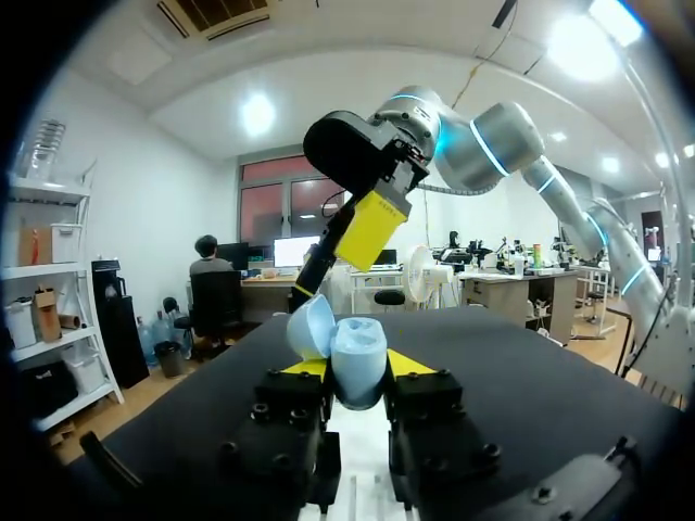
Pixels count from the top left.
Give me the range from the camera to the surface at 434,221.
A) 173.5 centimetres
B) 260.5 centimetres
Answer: B)
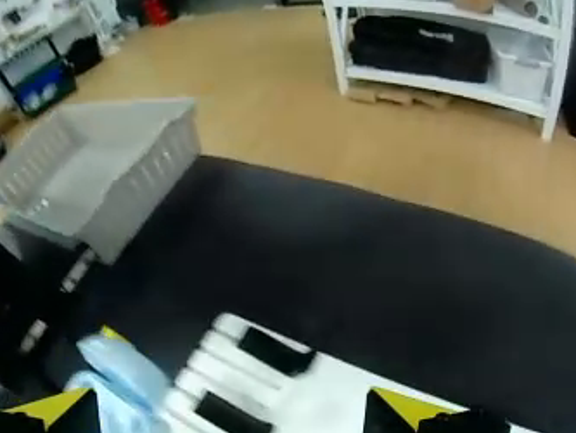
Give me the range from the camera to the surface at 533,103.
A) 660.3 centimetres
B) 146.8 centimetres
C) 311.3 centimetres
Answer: B)
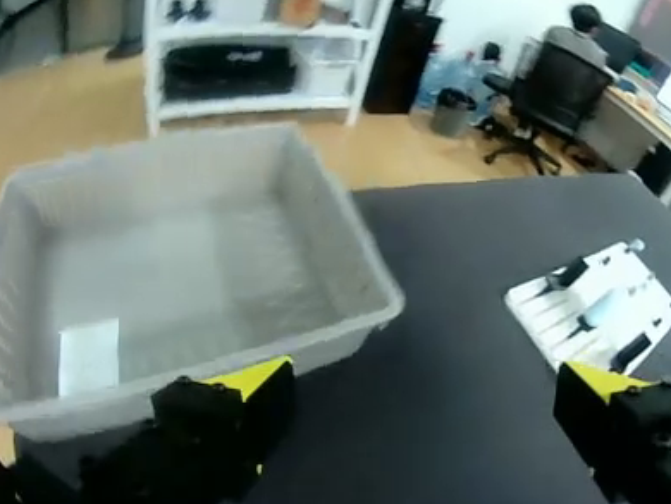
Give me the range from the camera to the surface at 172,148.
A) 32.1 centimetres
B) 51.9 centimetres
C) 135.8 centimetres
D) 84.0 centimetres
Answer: A)
